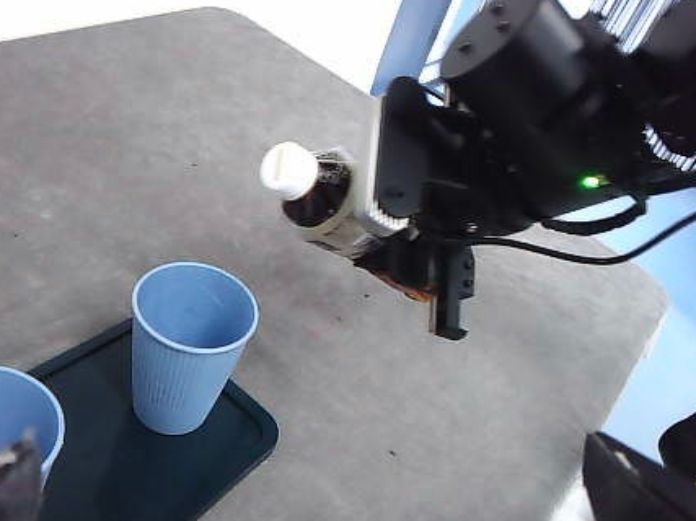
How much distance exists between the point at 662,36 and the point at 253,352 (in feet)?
1.346

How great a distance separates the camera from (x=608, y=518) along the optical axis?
4.40 inches

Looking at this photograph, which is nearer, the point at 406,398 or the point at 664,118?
the point at 664,118

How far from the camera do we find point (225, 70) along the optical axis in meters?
1.031

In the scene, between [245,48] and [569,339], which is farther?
[245,48]

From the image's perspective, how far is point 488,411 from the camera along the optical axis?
67.9cm

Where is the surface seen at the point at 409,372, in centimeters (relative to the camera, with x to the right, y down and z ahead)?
(5.7, 10.4, 68.5)

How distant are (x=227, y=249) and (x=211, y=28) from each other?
20.74 inches

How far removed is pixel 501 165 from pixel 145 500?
320 millimetres

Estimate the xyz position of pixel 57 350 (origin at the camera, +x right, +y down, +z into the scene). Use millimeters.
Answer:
(-225, 70, 564)

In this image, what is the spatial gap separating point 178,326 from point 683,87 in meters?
0.364

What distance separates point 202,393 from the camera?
1.666ft

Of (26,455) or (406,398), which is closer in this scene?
(26,455)

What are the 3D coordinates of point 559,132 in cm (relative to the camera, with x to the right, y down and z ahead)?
(9.7, -5.9, 34.8)

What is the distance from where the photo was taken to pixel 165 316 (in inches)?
20.74

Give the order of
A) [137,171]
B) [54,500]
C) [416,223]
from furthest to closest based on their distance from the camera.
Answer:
[137,171] → [54,500] → [416,223]

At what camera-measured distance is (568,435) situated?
0.690m

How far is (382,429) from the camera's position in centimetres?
61.8

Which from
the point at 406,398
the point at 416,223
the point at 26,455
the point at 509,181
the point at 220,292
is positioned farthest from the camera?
the point at 406,398

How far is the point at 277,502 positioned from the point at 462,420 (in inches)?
7.96

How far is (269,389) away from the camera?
0.608 m

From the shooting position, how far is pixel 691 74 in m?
0.323

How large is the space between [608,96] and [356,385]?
0.372 m
